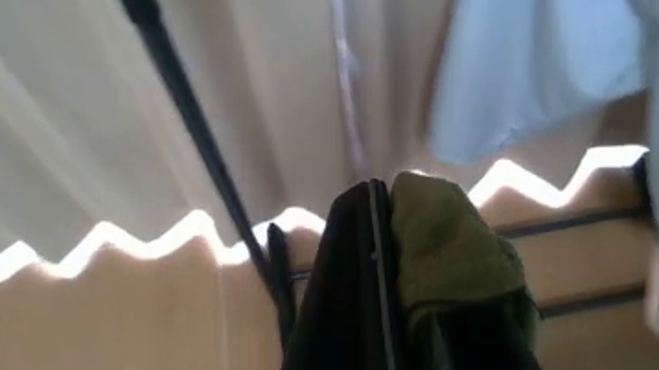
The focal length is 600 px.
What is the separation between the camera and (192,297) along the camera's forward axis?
48.26 inches

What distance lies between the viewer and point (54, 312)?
1.25m

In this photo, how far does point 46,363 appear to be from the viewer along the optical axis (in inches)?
47.22

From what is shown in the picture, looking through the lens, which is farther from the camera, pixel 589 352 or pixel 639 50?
pixel 589 352

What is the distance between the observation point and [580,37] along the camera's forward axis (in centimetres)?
71.0

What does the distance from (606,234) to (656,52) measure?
0.57m

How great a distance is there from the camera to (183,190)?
1.19 metres

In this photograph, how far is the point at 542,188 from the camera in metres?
1.21

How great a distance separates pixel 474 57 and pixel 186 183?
0.60m

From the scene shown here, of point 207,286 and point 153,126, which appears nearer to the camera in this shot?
point 153,126

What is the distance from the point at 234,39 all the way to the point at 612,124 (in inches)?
27.31

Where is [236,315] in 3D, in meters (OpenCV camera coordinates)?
(-0.183, 0.260, 1.194)

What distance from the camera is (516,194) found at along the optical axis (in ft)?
3.98

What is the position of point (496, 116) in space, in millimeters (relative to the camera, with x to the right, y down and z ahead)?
(248, -100, 909)

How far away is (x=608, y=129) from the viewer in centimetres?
111.6

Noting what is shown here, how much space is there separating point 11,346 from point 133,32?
0.80 meters

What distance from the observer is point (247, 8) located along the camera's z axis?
2.635 feet

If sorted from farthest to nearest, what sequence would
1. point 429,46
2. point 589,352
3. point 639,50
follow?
point 589,352 > point 429,46 > point 639,50

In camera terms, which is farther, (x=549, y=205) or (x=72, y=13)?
(x=549, y=205)

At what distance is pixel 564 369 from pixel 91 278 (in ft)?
3.12

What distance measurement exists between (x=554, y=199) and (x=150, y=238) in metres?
0.82

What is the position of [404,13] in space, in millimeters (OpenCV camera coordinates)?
(100, -227, 826)

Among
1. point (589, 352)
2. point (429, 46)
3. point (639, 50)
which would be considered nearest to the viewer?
point (639, 50)
